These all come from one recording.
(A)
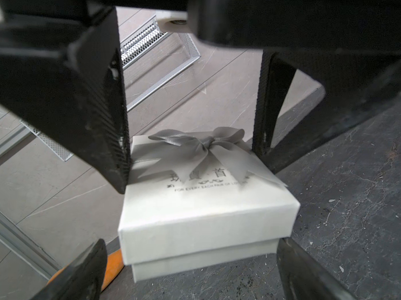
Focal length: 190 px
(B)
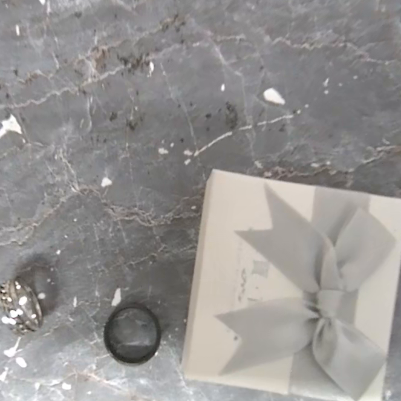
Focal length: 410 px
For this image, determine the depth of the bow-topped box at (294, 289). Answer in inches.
6.0 inches.
